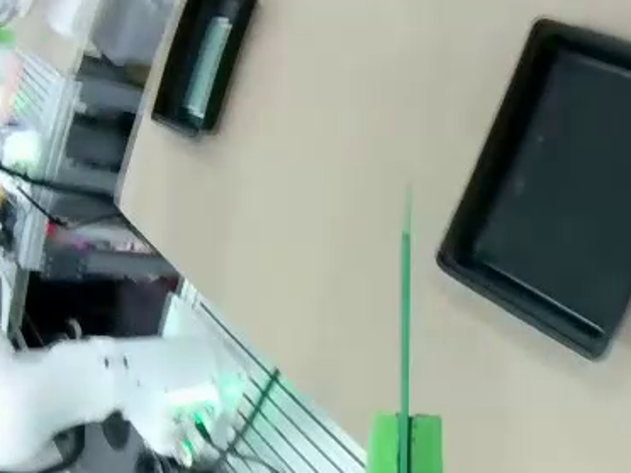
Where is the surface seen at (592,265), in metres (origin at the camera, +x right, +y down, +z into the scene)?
(0.179, 0.017, 0.365)

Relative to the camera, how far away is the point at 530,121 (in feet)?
1.33

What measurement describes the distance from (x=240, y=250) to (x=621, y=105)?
41.7 cm

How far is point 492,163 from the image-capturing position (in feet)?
1.32

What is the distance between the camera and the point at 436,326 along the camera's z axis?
1.495 ft

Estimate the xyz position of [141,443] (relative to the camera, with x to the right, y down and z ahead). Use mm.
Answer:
(-340, 385, 1086)

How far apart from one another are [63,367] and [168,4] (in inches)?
56.56

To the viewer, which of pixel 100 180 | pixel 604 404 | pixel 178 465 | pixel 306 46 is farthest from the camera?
pixel 100 180

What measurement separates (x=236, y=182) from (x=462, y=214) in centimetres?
32.0

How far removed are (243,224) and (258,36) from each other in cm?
21.3

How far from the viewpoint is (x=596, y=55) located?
1.195ft

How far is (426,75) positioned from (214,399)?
0.59 metres

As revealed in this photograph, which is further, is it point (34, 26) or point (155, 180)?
point (34, 26)

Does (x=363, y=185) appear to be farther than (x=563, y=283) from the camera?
Yes

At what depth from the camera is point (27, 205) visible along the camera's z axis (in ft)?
5.69

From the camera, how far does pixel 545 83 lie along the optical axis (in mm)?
399

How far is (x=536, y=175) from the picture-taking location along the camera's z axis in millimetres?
402

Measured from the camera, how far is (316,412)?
74.5 cm

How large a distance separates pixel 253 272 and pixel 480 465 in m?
0.31

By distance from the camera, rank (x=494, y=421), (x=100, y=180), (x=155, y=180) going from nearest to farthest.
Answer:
1. (x=494, y=421)
2. (x=155, y=180)
3. (x=100, y=180)

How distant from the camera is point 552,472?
370mm

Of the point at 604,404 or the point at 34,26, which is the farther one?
the point at 34,26

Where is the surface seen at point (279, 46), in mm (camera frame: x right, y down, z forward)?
(-42, -204, 635)
